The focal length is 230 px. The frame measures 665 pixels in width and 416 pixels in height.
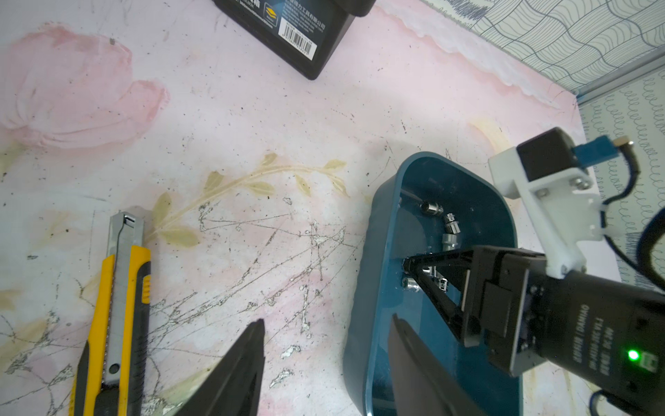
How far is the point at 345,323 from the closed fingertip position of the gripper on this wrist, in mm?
153

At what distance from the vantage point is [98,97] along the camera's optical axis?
0.649 feet

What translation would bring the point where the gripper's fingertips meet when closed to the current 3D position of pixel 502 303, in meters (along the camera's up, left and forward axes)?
(-0.007, -0.106, 0.047)

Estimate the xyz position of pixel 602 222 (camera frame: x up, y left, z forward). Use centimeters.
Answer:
(-1.1, -16.9, 14.3)

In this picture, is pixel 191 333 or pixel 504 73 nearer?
pixel 191 333

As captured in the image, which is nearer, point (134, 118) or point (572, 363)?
point (572, 363)

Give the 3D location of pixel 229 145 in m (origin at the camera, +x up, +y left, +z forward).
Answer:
(0.053, 0.097, 0.231)

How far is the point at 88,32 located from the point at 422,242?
0.39 meters

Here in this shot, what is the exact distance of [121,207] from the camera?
186 mm

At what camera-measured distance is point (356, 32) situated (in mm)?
334

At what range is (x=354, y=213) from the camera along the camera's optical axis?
26.6cm

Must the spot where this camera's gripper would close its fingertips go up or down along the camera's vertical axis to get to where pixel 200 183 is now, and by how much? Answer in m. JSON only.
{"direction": "up", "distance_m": 0.067}

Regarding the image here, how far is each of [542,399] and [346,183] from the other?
0.38 m

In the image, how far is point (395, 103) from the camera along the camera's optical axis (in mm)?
332

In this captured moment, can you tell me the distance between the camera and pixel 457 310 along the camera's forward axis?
17.6 cm

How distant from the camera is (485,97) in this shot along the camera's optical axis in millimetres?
423

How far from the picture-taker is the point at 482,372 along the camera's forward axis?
0.24 metres

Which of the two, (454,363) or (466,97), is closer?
(454,363)

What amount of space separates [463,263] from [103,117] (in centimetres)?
31.4

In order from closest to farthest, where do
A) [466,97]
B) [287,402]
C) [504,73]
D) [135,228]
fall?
[135,228], [287,402], [466,97], [504,73]

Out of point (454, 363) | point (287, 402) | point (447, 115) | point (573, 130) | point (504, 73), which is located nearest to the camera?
point (287, 402)

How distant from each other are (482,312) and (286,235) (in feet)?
0.55

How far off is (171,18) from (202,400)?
311mm

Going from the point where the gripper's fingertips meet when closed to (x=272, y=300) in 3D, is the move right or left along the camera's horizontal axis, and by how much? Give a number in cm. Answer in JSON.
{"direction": "left", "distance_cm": 5.1}

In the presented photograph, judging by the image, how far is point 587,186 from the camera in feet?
0.51

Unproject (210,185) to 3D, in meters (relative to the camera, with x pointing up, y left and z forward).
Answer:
(0.014, 0.108, 0.215)

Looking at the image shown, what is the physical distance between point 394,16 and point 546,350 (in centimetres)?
43.6
